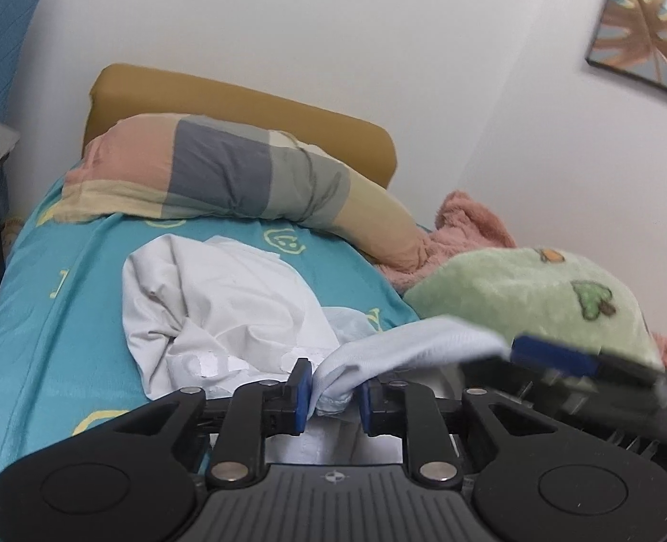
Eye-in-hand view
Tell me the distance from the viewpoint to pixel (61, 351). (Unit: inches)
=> 9 inches
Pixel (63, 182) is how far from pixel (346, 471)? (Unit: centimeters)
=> 59 centimeters
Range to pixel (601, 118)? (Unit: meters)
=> 0.75 meters
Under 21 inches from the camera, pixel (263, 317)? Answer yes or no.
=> Yes
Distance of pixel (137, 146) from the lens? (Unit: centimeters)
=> 44 centimeters
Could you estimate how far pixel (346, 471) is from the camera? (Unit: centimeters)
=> 6 centimeters
